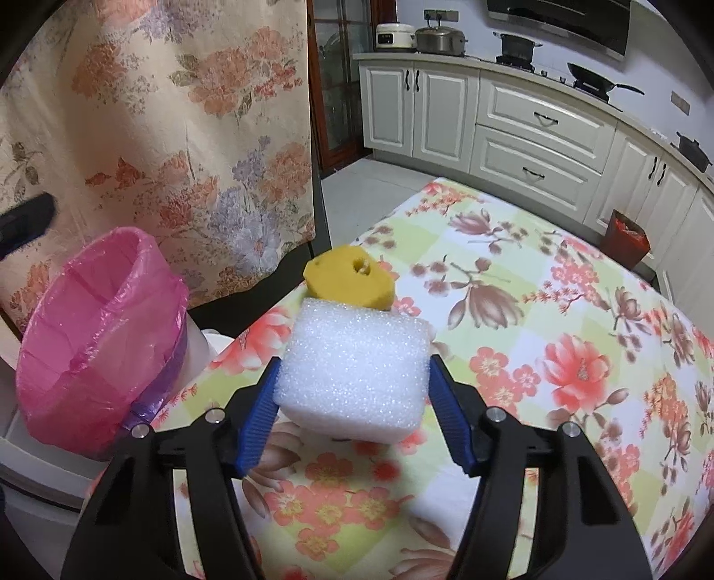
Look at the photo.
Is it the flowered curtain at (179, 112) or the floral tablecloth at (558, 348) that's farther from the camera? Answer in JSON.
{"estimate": "flowered curtain"}
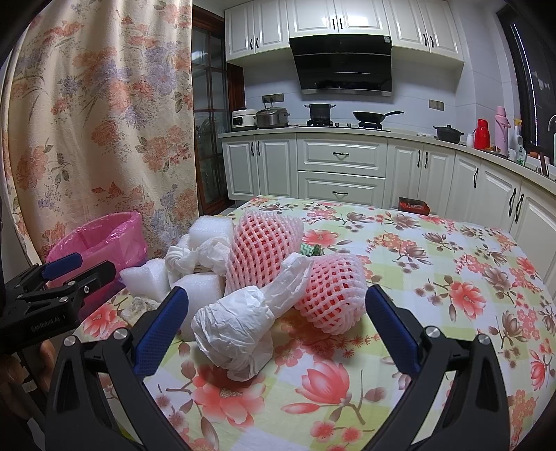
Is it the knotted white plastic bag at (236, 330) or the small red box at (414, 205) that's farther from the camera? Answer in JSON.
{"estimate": "small red box"}
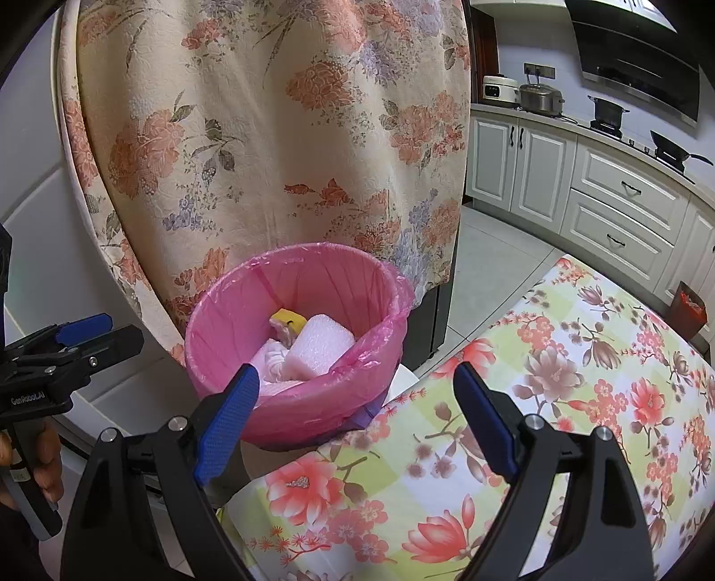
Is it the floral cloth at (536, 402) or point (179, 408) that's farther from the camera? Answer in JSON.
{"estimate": "point (179, 408)"}
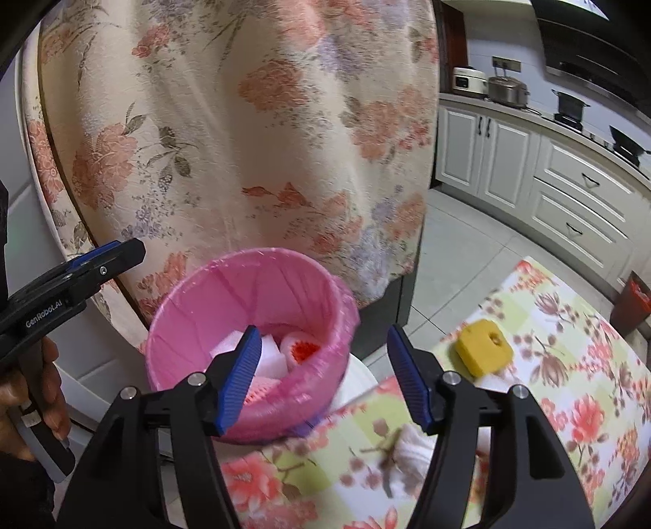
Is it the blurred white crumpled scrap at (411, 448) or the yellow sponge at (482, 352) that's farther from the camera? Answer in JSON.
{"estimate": "yellow sponge"}
